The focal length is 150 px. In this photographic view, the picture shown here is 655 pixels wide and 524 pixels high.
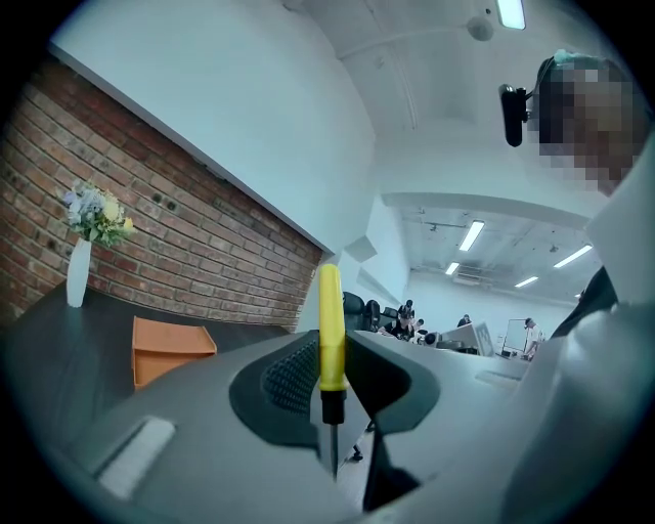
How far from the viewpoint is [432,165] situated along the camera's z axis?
117.9 centimetres

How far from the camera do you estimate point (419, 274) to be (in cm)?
523.3

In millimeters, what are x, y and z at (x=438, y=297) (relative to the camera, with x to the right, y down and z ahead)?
(3776, 1339, 4629)

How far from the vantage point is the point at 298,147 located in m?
0.769

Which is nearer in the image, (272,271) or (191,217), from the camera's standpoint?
(191,217)

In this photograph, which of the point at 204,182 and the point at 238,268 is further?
the point at 238,268

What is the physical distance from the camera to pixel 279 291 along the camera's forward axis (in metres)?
1.020

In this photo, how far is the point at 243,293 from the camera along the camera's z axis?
31.39 inches

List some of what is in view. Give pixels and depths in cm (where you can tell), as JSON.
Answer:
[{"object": "handle", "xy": [330, 326], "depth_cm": 10.8}, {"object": "orange box", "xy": [169, 349]}]

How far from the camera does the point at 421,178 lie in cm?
121.0

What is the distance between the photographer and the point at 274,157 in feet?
2.196

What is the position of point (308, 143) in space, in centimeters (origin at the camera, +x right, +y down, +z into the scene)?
(-13.2, -71.6, 82.2)

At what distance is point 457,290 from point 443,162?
198.80 inches

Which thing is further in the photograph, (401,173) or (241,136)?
(401,173)

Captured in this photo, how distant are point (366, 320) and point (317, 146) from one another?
1940 millimetres

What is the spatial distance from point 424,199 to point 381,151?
822 mm

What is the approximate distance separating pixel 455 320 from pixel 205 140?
6.443 metres

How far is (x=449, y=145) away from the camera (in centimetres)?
112.3
